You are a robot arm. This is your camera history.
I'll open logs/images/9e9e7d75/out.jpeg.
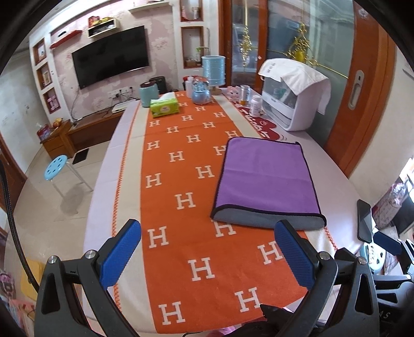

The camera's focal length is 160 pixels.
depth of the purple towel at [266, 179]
Close to 43.5 cm.

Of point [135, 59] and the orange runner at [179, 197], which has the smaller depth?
The orange runner at [179, 197], it seems.

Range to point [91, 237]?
Somewhere near 31.8 cm.

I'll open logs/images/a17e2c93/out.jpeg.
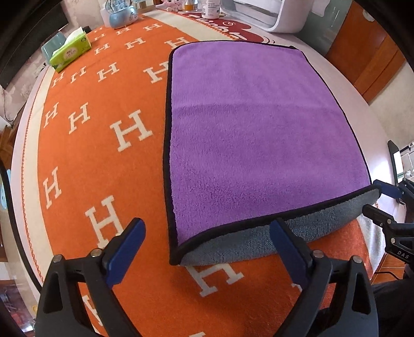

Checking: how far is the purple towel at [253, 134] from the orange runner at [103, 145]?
17.9 cm

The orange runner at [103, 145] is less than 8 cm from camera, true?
No

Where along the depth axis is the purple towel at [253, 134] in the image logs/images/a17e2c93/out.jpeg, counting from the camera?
It's about 16.3 cm away.

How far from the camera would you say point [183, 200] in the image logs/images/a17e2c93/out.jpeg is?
I'd say 14.1 cm.

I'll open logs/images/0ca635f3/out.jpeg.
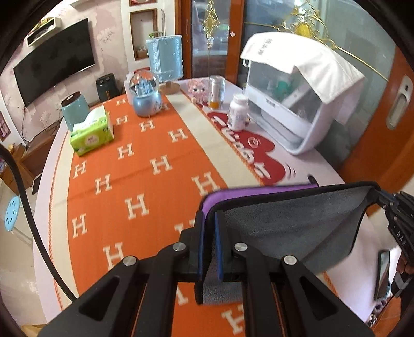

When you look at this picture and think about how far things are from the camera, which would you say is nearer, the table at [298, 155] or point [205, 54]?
The table at [298, 155] is in front.

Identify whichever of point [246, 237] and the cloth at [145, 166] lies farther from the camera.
It's the cloth at [145, 166].

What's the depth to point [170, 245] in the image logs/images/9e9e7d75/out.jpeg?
31.9 cm or so.

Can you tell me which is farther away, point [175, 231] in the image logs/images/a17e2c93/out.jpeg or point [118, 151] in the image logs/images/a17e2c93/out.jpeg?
It would be point [118, 151] in the image logs/images/a17e2c93/out.jpeg.

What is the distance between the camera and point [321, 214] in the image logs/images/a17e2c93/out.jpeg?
It's 12.4 cm away.

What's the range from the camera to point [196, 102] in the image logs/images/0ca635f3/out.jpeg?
Looks like 54.2 cm.

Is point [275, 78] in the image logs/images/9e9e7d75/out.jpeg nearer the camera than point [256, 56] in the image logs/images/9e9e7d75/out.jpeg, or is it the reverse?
Point [275, 78] in the image logs/images/9e9e7d75/out.jpeg, I think.

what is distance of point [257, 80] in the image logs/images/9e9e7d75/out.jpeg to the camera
It's about 94.3 cm away.

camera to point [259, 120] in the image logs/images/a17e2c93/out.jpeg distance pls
It's about 16.9 cm away.

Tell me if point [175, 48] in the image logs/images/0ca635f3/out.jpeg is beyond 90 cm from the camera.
No

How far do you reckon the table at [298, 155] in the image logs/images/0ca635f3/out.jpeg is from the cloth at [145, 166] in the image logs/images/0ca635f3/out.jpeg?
It's about 40.7 cm.

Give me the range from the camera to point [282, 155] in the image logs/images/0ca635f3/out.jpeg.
Roughly 39.5 cm from the viewpoint.

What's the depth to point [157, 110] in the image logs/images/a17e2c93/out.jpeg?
It's roughly 17.9 cm from the lens.

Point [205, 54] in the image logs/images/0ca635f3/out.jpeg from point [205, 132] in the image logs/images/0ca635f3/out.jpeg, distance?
Close to 127.3 cm.

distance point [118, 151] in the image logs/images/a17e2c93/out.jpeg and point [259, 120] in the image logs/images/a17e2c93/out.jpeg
roughly 16.6 cm

